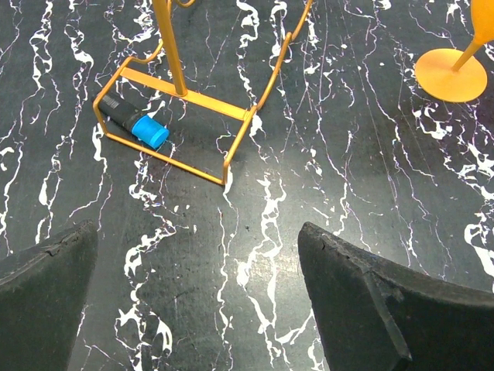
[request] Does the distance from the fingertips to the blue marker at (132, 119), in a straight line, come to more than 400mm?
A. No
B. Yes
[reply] A. No
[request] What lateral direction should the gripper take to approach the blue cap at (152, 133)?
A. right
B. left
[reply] B. left
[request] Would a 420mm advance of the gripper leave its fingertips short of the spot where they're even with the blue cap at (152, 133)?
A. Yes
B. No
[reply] B. No
